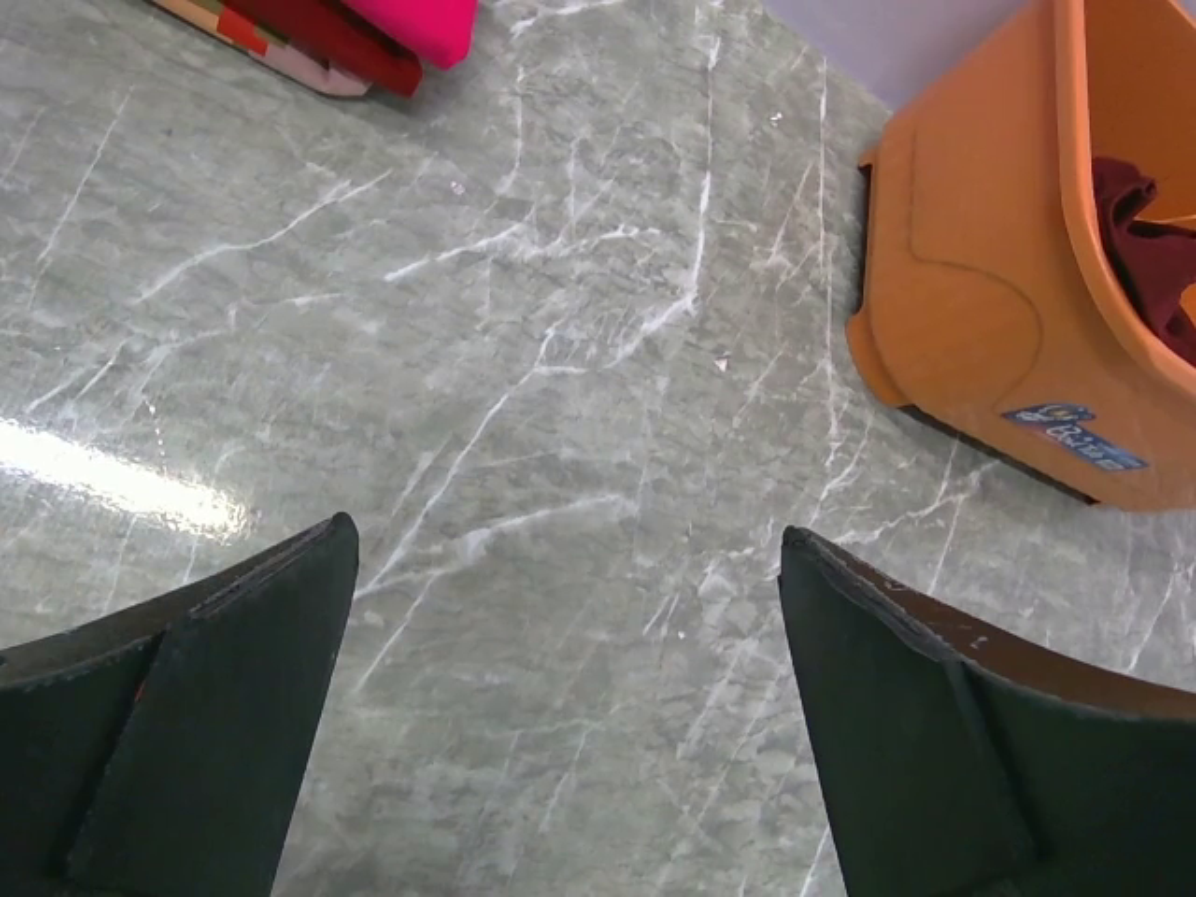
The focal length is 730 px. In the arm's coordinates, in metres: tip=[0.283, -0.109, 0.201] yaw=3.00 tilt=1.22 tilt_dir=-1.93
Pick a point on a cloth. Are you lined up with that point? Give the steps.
Cloth: at (1152, 256)
Spot straight below the gripper: (351, 599)
Offset right in the image ≈ 0.304 m
Offset up in the image ≈ 0.163 m
Image right, in the arm's axes = (cos(yaw), sin(yaw)) = (cos(3.00), sin(3.00)) = (-0.990, 0.141)
Image up, in the arm's axes = (-sin(yaw), cos(yaw)) = (-0.141, -0.990)
Move = offset right × image right + offset up × image up = 0.304 × (-0.990, 0.141) + 0.163 × (-0.141, -0.990) = (-0.324, -0.119) m
Target = tip + move = (0.283, -0.109) + (-0.324, -0.119) = (-0.041, -0.228) m
Length of the move = √((-0.324)² + (-0.119)²) = 0.345 m
Lined up (within 0.02 m)? 0.345 ≥ 0.02, so no
